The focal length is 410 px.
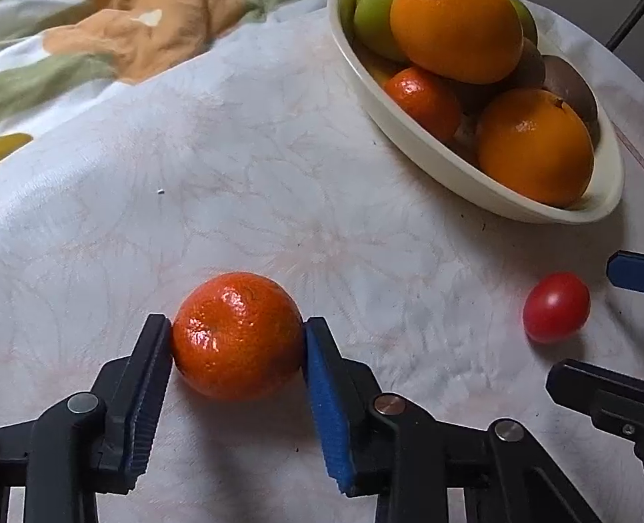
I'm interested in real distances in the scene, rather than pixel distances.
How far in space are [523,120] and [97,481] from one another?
0.184 metres

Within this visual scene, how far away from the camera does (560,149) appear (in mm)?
146

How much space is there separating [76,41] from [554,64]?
0.500 m

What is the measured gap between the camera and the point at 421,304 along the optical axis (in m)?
0.158

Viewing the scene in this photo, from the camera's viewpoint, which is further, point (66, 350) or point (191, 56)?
point (191, 56)

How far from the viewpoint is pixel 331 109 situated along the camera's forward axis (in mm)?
188

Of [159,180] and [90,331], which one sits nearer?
[90,331]

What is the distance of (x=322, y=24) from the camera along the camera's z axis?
0.223m

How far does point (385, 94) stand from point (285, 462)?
5.45 inches

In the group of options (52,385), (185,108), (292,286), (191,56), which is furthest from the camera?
(191,56)

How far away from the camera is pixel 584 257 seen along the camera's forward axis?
198 millimetres

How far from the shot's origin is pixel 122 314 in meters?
0.125

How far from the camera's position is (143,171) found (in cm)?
14.8

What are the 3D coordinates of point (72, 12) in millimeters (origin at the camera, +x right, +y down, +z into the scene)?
(-329, -344, 408)

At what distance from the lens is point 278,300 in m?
0.112

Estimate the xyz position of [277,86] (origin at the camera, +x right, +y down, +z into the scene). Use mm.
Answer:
(-20, -85, 186)

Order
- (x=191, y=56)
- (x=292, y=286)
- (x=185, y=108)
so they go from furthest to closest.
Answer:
(x=191, y=56), (x=185, y=108), (x=292, y=286)

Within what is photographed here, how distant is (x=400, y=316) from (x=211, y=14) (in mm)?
492

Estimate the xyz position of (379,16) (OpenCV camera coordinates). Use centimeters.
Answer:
(3.4, -11.8, 17.6)

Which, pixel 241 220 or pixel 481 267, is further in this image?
pixel 481 267

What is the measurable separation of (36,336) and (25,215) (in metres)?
0.050

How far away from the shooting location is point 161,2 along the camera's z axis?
43.7 cm

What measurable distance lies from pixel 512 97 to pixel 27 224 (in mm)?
210
